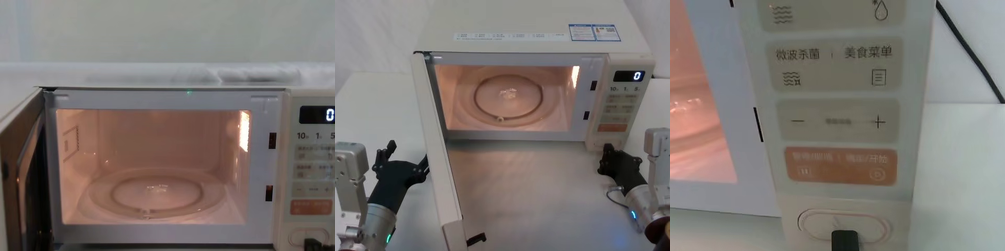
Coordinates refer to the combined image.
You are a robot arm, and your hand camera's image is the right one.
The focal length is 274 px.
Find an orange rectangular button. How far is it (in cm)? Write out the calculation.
Location: (841, 166)
Endpoints: (785, 164), (896, 167)
Apparent span = √((896 − 785)² + (167 − 164)²) = 111 px
True span ≈ 6.1 cm
Distance from the camera = focal length × true span ÷ apparent span = 274 × 6.1 ÷ 111 = 15.1 cm
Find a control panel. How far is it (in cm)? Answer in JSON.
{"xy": [838, 79], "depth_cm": 12.3}
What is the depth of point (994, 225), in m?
0.222
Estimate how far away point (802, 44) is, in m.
0.118
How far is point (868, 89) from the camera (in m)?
0.124
